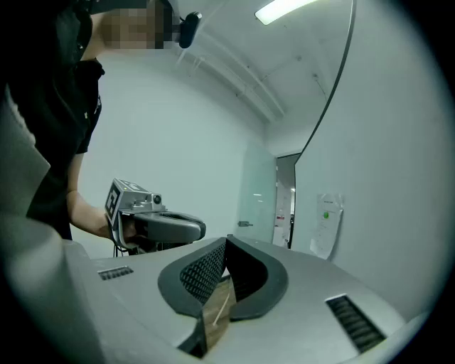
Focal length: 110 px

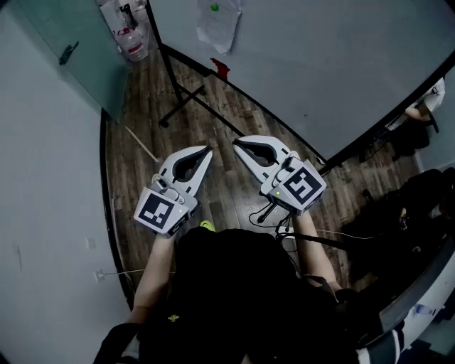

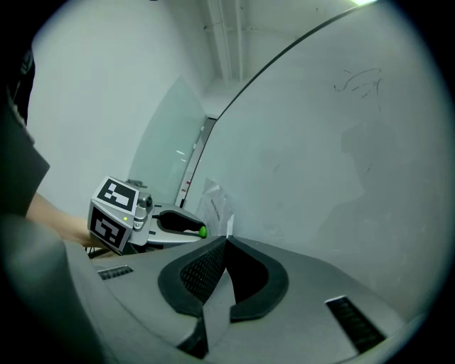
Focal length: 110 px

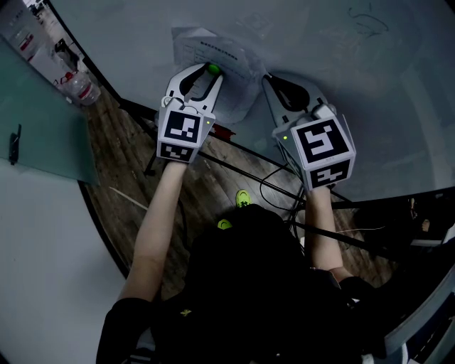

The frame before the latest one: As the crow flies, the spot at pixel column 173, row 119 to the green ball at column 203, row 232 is one hundred fifty centimetres.
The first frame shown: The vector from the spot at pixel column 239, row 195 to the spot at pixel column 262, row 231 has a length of seventy-nine centimetres.
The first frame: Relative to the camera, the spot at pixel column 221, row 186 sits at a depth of one hundred forty centimetres.
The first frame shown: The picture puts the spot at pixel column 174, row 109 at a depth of one hundred ten centimetres.
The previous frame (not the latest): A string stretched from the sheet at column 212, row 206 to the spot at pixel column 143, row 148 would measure one hundred twenty-six centimetres.
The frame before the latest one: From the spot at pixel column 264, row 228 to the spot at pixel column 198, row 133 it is one hundred ninety-five centimetres.
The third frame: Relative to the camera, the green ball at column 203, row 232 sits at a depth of nineteen centimetres.
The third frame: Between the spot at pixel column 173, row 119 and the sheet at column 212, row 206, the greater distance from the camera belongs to the spot at pixel column 173, row 119.
